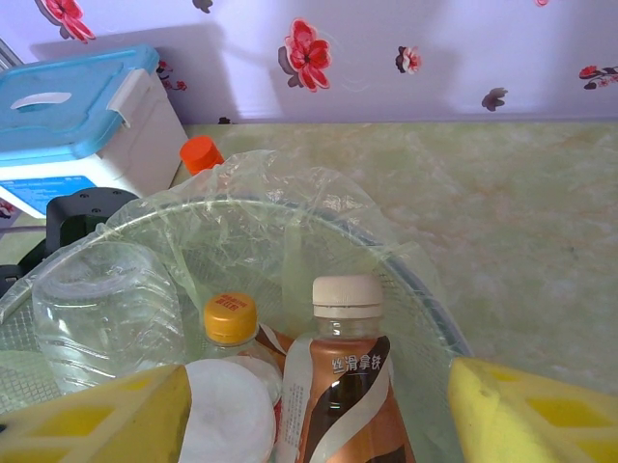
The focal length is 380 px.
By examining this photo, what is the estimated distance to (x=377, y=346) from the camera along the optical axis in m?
0.163

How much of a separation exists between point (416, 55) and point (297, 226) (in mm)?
462

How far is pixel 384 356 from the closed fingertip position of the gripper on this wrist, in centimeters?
8.0

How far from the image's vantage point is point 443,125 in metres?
0.596

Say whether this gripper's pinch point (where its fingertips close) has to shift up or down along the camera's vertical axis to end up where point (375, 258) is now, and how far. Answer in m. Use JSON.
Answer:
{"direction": "up", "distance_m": 0.024}

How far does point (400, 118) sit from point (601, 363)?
1.464ft

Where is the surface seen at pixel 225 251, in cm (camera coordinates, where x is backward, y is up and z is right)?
(-23.6, -1.2, -5.4)

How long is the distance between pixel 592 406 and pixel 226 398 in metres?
0.132

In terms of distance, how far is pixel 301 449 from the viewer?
0.541 ft

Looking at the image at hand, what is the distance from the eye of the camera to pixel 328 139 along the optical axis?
63.7 centimetres

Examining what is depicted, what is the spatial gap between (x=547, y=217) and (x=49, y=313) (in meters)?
0.514

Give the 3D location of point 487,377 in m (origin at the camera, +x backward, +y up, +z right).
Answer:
(-0.077, -0.030, 0.036)

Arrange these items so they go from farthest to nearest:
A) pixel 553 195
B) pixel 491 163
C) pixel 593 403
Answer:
pixel 491 163, pixel 553 195, pixel 593 403

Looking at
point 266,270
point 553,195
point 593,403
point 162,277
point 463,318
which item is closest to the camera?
point 593,403

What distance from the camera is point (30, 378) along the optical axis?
8.04 inches

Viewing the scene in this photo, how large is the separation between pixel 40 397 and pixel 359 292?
7.23 inches

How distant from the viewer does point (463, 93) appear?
57.7cm

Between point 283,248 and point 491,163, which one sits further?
point 491,163

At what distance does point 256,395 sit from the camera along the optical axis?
0.162 metres

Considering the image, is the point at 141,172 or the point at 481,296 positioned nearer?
the point at 481,296

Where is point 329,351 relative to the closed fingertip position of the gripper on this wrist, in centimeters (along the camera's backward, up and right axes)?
(-6.9, -1.5, 0.6)

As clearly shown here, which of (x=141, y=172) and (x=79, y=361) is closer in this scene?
(x=79, y=361)

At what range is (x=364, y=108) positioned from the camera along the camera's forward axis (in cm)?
64.3

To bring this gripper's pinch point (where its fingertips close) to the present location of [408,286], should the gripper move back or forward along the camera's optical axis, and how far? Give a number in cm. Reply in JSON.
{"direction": "forward", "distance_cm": 6.6}

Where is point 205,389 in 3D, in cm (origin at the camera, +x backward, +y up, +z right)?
(-16.0, -6.7, -4.5)

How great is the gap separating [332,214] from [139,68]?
508 millimetres

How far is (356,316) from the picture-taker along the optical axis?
0.166 m
